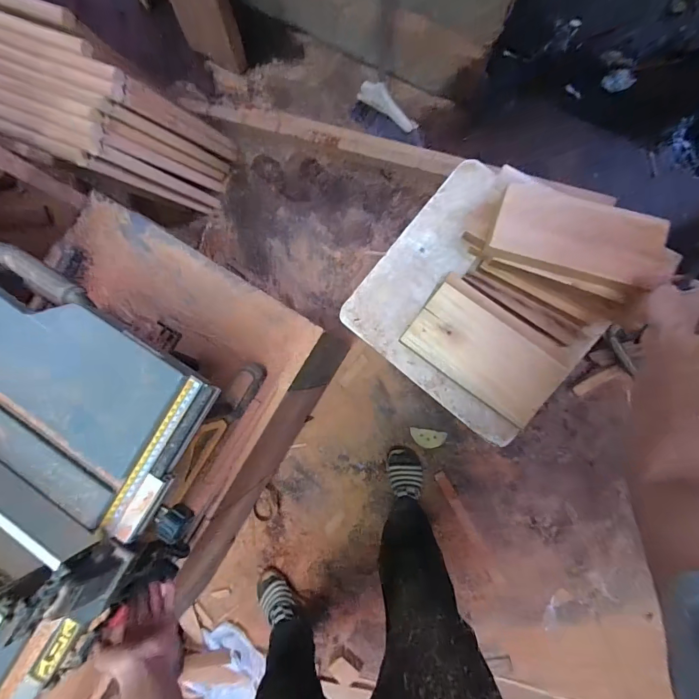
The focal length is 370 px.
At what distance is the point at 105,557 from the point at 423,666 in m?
0.500

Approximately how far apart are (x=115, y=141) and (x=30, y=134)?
171 millimetres

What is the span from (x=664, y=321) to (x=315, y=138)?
1273 mm

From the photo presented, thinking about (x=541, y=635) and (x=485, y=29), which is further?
(x=541, y=635)

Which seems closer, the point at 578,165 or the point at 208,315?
the point at 208,315

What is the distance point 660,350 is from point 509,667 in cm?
133.1

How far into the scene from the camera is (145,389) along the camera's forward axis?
17.31 inches

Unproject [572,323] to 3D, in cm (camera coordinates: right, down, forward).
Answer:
(48.7, -5.7, 79.8)

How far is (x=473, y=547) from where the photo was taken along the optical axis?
1.262 metres

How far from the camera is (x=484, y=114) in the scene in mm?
1407

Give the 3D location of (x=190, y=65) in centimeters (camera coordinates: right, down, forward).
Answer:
(-67.9, -121.4, 156.7)

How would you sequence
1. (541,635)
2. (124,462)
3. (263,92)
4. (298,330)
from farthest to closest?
(263,92) > (541,635) > (298,330) > (124,462)

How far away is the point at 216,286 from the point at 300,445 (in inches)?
28.62

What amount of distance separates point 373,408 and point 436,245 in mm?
649

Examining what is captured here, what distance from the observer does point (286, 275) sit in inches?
54.26

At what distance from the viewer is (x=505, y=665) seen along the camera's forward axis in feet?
4.092

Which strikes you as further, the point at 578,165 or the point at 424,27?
the point at 578,165

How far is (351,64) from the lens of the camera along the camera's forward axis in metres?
1.436

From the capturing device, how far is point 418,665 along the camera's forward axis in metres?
0.580

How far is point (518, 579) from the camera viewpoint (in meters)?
1.245

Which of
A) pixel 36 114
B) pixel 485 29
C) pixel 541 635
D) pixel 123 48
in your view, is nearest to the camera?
pixel 36 114

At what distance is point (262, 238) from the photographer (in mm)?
1400

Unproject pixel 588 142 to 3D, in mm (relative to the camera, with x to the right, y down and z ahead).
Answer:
(814, -706, 1249)
